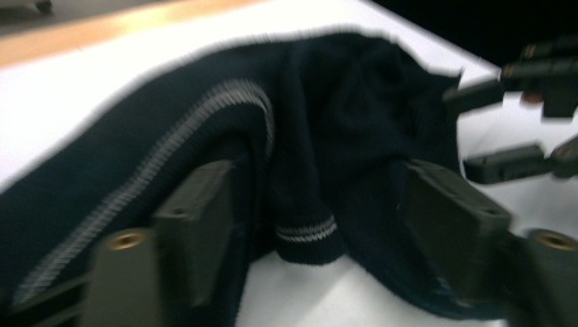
camera proximity the surface at 57,59 vs the surface at 405,269:
the surface at 405,269
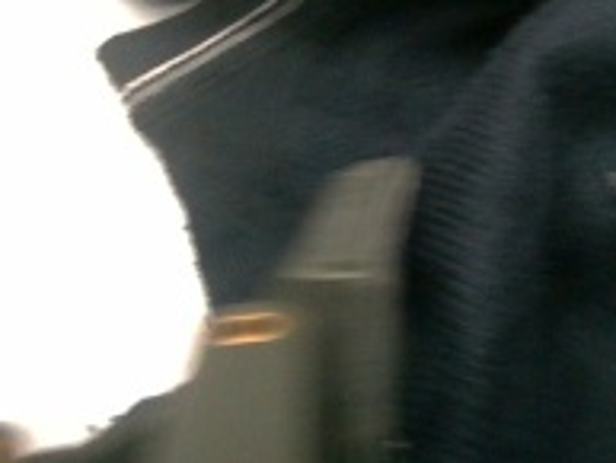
camera proximity the surface at 375,23 vs the surface at 221,400:
the surface at 221,400
